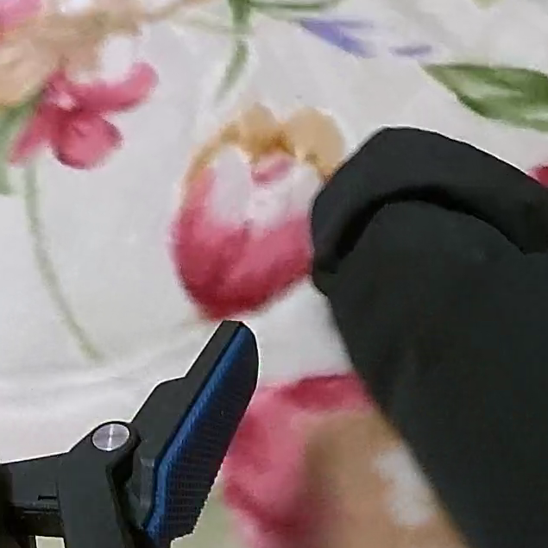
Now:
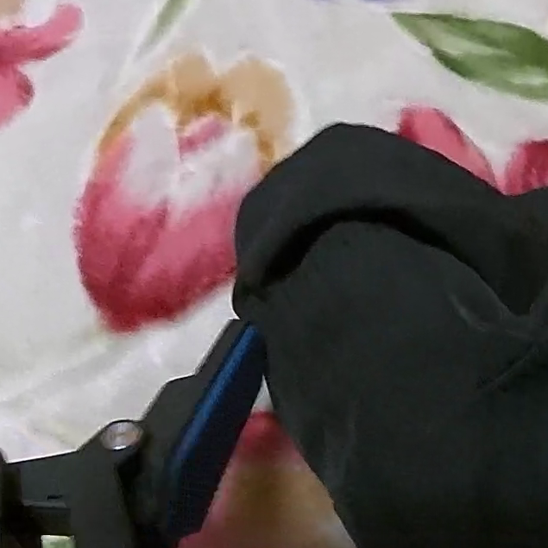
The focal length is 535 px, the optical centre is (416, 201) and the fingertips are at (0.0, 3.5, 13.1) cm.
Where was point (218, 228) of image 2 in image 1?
[291, 240]
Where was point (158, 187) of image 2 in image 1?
[240, 212]
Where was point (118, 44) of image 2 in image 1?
[192, 97]
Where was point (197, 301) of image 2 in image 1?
[276, 295]
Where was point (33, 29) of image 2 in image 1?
[112, 85]
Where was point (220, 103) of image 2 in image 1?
[285, 145]
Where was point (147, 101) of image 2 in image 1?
[223, 144]
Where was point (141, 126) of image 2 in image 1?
[220, 164]
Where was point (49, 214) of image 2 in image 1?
[149, 234]
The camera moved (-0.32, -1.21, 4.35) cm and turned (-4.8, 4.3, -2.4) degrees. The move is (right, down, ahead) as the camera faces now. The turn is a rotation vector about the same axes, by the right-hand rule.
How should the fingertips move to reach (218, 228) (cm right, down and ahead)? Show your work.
Match in image 1: (291, 240)
Lens distortion: small
Without the rotation = (291, 240) rotated by (4.8, -4.3, 2.4) degrees = (248, 189)
Parallax in y = 189 - 228 = -39 px
Pixels from centre = 189 - 201 = -12 px
Depth = (focal length * move down - pixels from centre * move ahead) / parallax = (535 * (-1.21) - (-12) * 4.35) / (-39) = (-647.35 - (-52.2)) / (-39) = -595.15 / (-39) = 15.3 cm
Right of the camera ≈ -5.9 cm
Down from the camera ≈ 0.8 cm
Offset = (right, down, depth) - fingertips = (-5.9, 0.8, 15.3) - (0.0, 3.5, 13.1) = (-5.9, -2.7, 2.2) cm
Between the fingers? no
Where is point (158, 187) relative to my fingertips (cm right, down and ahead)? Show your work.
Match in image 1: (240, 212)
Lens distortion: too large to triangulate
Estimated depth ≈ 15.8 cm
Right of the camera ≈ -8.3 cm
Down from the camera ≈ -0.4 cm
Offset = (right, down, depth) - fingertips = (-8.3, -0.4, 15.8) - (0.0, 3.5, 13.1) = (-8.3, -3.9, 2.7) cm
Between the fingers? no
